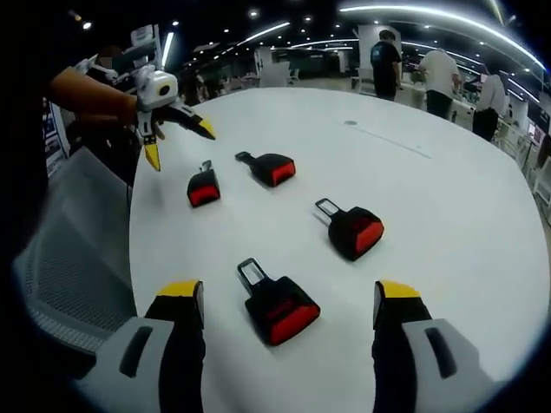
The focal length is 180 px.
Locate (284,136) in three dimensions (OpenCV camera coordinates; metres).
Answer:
(0.022, -0.180, 0.449)

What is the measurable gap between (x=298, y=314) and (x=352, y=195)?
18.6cm

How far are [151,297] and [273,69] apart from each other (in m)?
1.937

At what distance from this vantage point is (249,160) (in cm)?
35.5

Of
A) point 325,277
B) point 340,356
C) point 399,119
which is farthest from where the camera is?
point 399,119

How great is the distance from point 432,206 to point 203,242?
1.100ft

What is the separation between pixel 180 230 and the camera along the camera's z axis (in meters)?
0.246

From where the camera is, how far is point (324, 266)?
0.578ft

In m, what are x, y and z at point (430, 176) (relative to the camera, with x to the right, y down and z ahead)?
(0.297, -0.057, 0.255)

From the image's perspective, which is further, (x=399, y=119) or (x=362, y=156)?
(x=399, y=119)

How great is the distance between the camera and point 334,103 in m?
0.705

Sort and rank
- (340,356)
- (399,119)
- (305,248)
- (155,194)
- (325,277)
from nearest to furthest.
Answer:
(340,356) < (325,277) < (305,248) < (155,194) < (399,119)

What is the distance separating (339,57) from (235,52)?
11.247 feet

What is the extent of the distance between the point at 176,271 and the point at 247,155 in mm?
269

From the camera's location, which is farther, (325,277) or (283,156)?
(283,156)

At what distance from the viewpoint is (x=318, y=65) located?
14.841 ft

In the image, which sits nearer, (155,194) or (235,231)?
(235,231)

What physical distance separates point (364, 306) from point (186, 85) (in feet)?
20.353

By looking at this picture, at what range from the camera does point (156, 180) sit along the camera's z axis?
393 mm

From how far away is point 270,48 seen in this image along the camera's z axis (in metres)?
4.434

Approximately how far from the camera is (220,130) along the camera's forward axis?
58.9 cm

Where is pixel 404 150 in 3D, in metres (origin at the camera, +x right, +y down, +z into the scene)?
(0.299, -0.130, 0.335)

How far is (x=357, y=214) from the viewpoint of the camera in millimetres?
185
